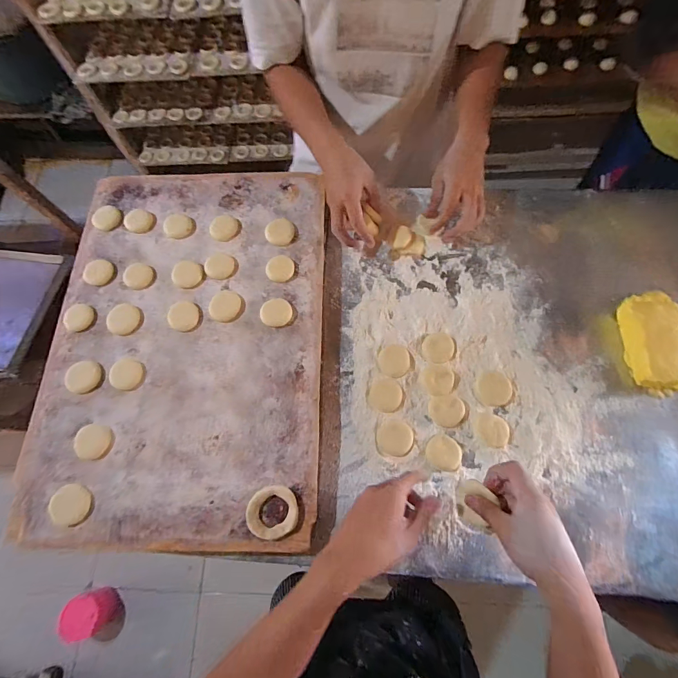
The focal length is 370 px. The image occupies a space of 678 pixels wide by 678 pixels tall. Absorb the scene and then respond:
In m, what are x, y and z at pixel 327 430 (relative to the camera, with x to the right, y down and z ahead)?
(-0.017, 0.139, 0.560)

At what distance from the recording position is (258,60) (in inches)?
24.99

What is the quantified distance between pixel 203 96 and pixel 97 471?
5.102 ft

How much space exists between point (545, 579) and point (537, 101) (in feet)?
5.430

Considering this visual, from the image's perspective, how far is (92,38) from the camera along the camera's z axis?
137.2 cm

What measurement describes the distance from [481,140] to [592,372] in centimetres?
41.9

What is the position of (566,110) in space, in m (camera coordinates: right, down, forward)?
(0.866, -0.868, 1.392)

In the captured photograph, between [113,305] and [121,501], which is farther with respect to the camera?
[113,305]

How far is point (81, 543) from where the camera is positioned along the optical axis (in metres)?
0.503

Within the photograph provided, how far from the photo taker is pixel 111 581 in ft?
4.657

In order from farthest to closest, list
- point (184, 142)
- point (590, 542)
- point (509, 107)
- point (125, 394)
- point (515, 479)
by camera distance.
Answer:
point (184, 142) > point (509, 107) > point (125, 394) > point (590, 542) > point (515, 479)

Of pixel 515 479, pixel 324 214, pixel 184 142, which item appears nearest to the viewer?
pixel 515 479

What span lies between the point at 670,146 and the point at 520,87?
0.802 meters

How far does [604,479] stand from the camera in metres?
0.507

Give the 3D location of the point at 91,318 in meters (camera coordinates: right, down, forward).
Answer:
(-0.408, -0.033, 0.602)

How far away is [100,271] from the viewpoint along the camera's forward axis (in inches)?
24.62

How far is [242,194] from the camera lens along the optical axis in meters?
0.673

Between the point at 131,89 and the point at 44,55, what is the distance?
0.961 ft

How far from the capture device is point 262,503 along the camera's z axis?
1.614ft

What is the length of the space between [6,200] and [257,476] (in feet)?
8.150

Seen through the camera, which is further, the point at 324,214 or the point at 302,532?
the point at 324,214

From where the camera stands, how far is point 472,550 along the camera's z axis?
484 millimetres
